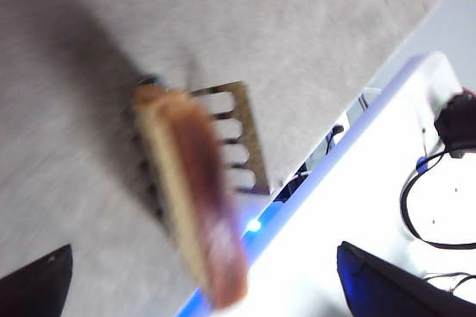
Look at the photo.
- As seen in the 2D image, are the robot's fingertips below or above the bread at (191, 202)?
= below
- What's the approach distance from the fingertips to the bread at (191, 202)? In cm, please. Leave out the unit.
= 6.3
